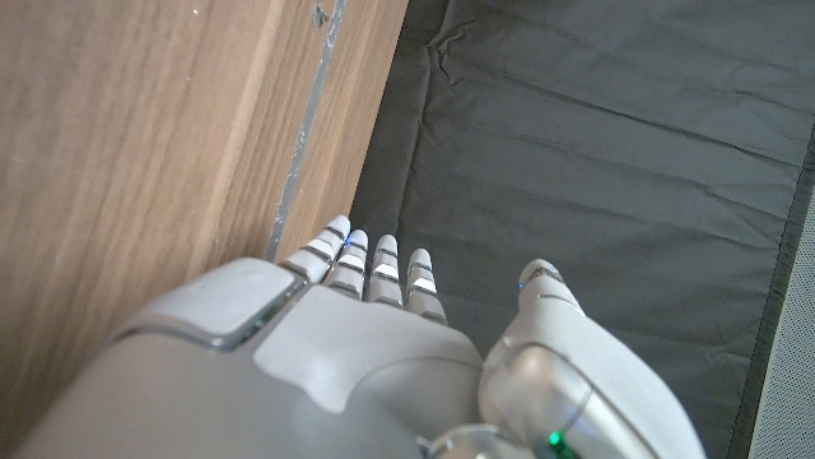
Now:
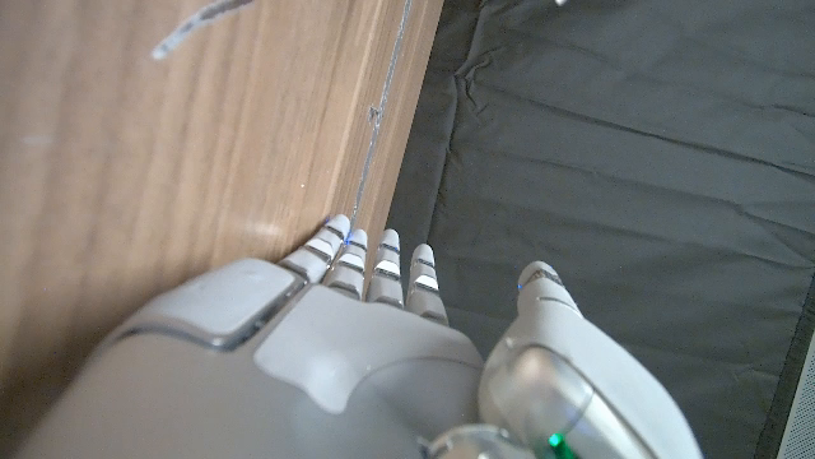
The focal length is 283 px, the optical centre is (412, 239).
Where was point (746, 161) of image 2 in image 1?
[711, 143]
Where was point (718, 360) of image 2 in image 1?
[693, 342]
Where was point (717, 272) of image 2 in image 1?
[689, 252]
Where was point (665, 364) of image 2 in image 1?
[642, 347]
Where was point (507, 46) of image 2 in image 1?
[480, 21]
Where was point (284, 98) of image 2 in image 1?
out of view
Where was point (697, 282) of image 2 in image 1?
[670, 262]
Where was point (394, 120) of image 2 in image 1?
[356, 64]
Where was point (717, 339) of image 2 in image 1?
[691, 321]
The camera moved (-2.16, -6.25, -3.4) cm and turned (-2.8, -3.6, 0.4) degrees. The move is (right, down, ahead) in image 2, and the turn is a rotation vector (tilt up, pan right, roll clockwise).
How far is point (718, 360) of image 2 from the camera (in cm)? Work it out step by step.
Same point in image 1: (693, 342)
Lens distortion: small, but non-square pixels can throw off triangulation
Depth by eye ≈ 54.0 cm
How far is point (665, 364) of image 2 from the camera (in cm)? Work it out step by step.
Same point in image 1: (642, 347)
Lens distortion: small, but non-square pixels can throw off triangulation
Depth by eye ≈ 54.6 cm
